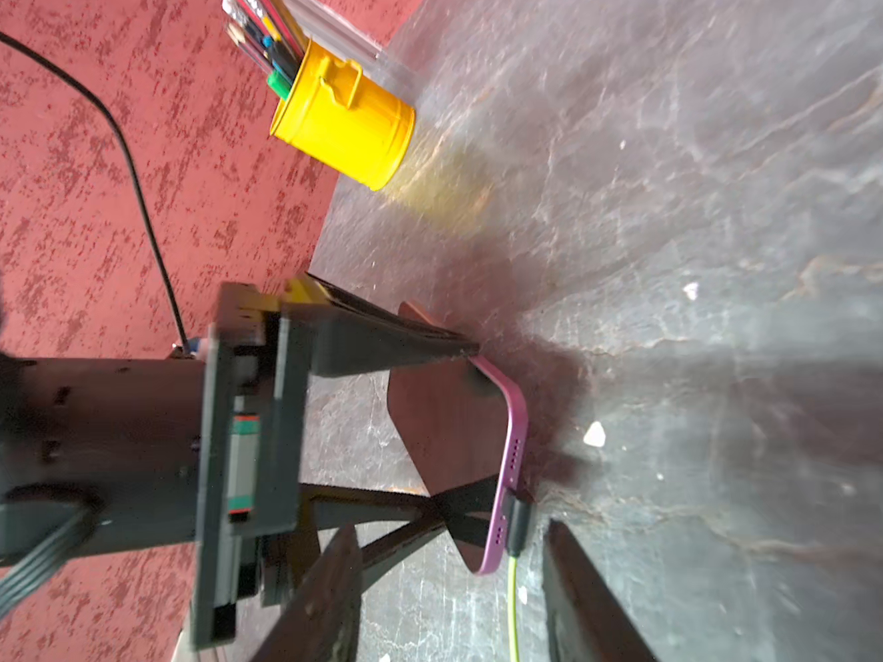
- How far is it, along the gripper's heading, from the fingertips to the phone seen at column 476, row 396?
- About 0.085 metres, forward only.
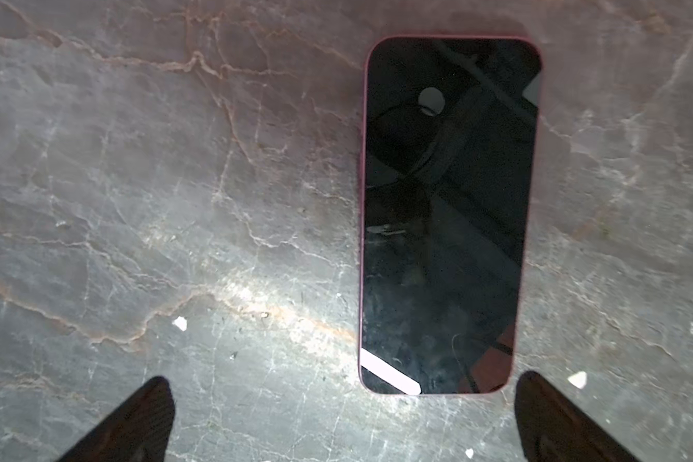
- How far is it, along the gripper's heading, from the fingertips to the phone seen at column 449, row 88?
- About 0.078 metres, forward only.
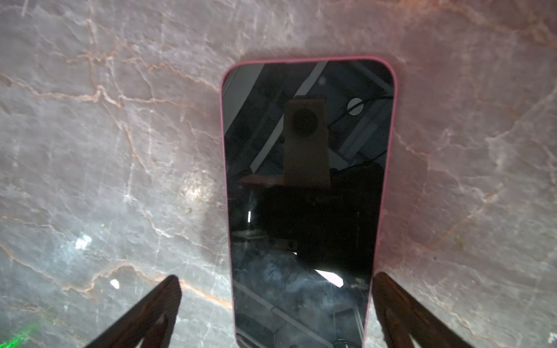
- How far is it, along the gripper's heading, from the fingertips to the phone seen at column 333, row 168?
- About 0.017 metres, forward only.
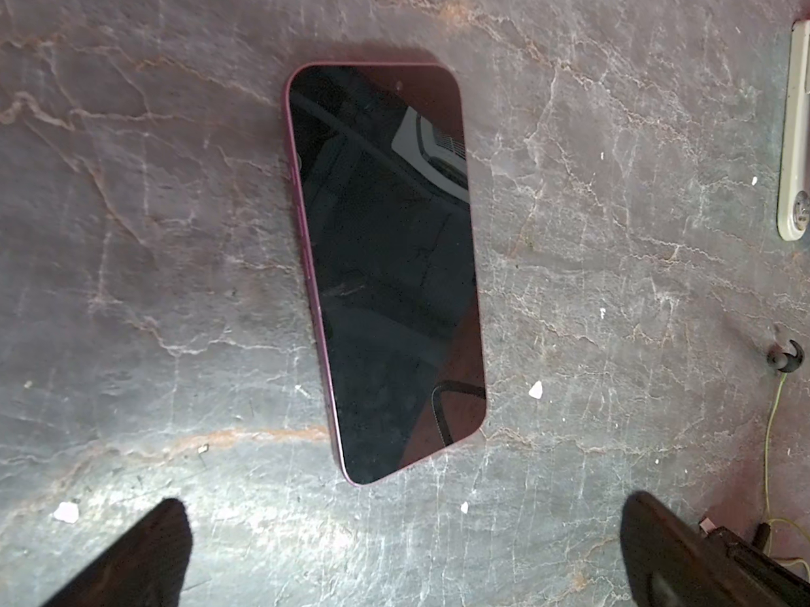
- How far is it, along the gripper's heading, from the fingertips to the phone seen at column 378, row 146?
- About 0.097 metres, forward only.
